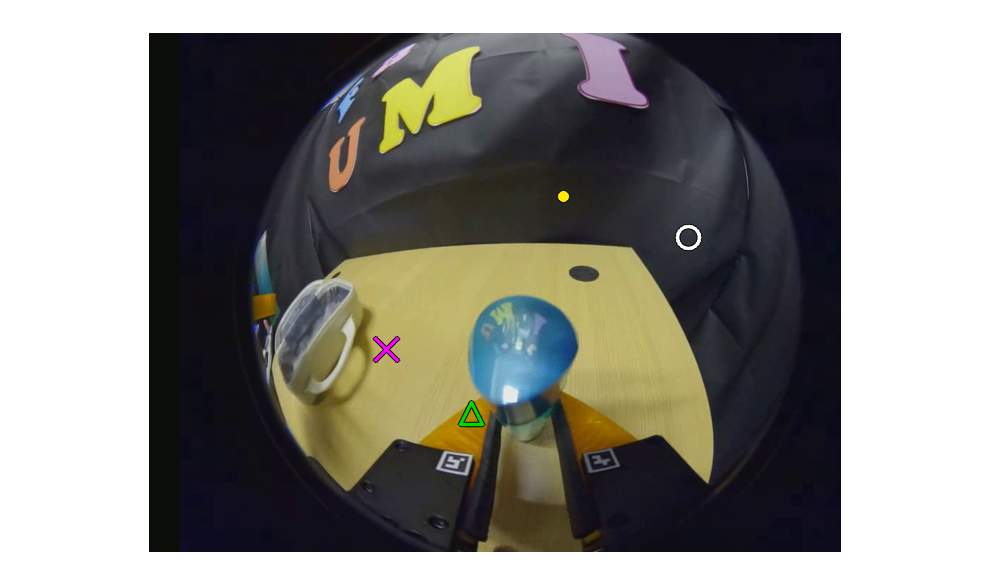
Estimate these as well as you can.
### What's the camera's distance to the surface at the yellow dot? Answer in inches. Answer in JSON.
{"value_in": 20.4}

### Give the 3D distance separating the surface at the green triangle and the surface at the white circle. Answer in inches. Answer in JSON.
{"value_in": 27.8}

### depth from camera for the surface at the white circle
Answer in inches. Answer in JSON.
{"value_in": 19.0}

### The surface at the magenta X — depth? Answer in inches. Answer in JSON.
{"value_in": 12.3}

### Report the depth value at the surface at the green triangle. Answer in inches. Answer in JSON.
{"value_in": 4.5}

